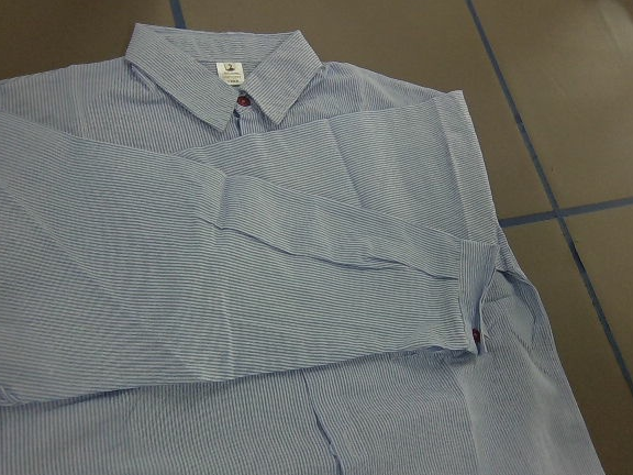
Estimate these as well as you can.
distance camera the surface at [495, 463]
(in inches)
18.0

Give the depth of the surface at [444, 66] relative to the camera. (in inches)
24.8

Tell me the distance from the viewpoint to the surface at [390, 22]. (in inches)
24.5

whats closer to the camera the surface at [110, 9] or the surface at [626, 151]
surface at [110, 9]

